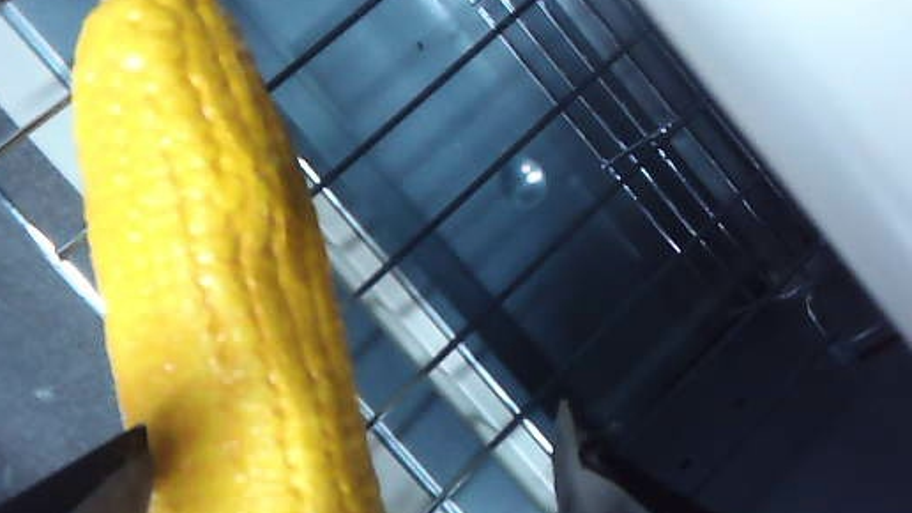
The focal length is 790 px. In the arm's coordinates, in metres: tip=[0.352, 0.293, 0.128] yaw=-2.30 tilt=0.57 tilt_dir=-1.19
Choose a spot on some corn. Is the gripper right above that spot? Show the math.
Corn: pixel (230, 407)
Spot straight below the gripper: (252, 427)
Offset right in the image ≈ -0.024 m
Offset up in the image ≈ 0.007 m
Image right, in the arm's axes = (cos(yaw), sin(yaw)) = (cos(-2.30), sin(-2.30)) = (-0.666, -0.746)
Image up, in the arm's axes = (-sin(yaw), cos(yaw)) = (0.746, -0.666)
Move = offset right × image right + offset up × image up = -0.024 × (-0.666, -0.746) + 0.007 × (0.746, -0.666) = (0.021, 0.013) m
New position = tip + move = (0.352, 0.293) + (0.021, 0.013) = (0.373, 0.306) m
Length of the move = √(0.021² + 0.013²) = 0.025 m
Lined up (within 0.02 m)? 0.025 ≥ 0.02, so no
